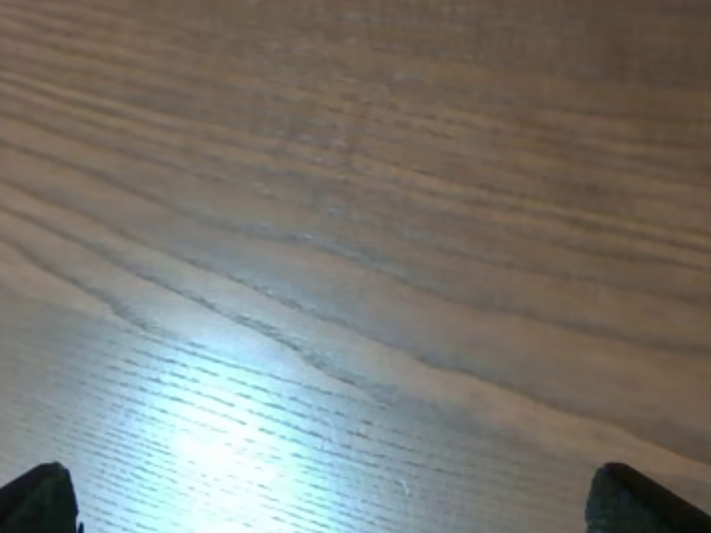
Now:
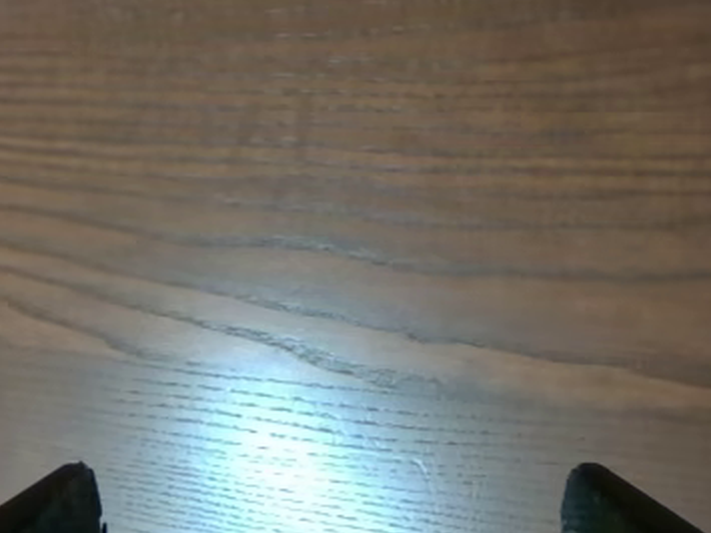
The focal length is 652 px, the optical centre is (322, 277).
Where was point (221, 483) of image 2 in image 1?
[199, 468]
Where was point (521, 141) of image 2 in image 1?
[566, 190]
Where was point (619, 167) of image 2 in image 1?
[656, 234]
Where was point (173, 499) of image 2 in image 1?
[147, 475]
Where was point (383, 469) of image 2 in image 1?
[365, 483]
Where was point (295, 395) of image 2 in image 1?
[292, 395]
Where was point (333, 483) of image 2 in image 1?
[312, 488]
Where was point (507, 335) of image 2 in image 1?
[515, 375]
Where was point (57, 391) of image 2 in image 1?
[50, 346]
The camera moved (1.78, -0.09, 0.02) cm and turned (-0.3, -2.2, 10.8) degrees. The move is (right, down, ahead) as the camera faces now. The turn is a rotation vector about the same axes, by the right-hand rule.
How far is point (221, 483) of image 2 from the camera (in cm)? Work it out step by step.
Same point in image 1: (199, 468)
Lens distortion: small
With the camera's turn undone = (199, 468) rotated by (0.3, 2.2, -10.8) degrees = (262, 480)
Disparity in x = 262 − 221 = 41 px
Pixels from centre = 262 − 322 = -60 px
Depth = (focal length × move right − pixels from centre × move ahead) ÷ disparity = (652 × 1.78 − (-60) × 0.02) ÷ 41 = (1160.56 − (-1.2)) ÷ 41 = 1161.76 ÷ 41 = 28.3 cm
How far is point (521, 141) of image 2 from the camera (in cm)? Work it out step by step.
Same point in image 1: (566, 190)
Lens distortion: small
With the camera's turn undone = (566, 190) rotated by (0.3, 2.2, -10.8) degrees = (574, 138)
Disparity in x = 574 − 521 = 53 px
Pixels from centre = 574 − 322 = 252 px
Depth = (focal length × move right − pixels from centre × move ahead) ÷ disparity = (652 × 1.78 − 252 × 0.02) ÷ 53 = (1160.56 − 5.04) ÷ 53 = 1155.52 ÷ 53 = 21.8 cm
